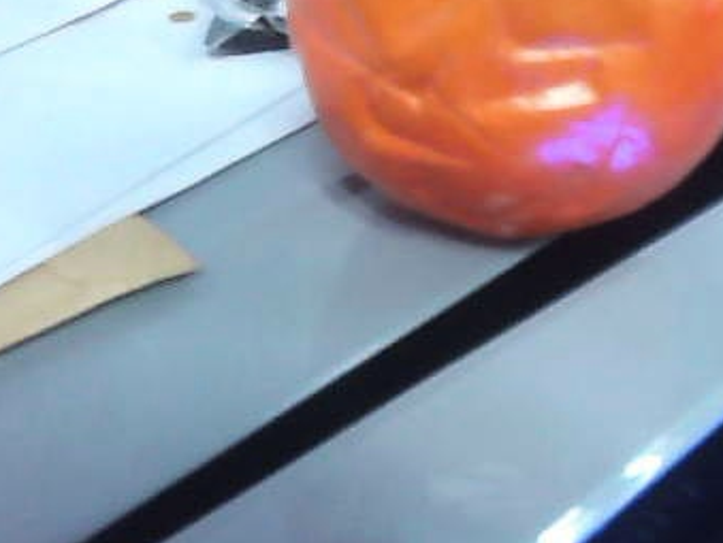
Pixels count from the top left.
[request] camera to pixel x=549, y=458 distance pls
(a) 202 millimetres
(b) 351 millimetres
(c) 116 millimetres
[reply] (c)
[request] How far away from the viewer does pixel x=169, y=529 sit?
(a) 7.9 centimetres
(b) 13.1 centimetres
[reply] (b)
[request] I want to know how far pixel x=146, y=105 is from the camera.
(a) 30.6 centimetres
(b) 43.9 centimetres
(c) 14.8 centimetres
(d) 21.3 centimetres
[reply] (d)
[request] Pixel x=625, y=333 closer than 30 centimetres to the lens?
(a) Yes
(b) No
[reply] (a)
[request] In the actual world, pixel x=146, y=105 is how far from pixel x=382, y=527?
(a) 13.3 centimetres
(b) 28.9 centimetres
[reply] (a)
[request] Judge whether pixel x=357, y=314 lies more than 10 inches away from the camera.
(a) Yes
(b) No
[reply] (b)
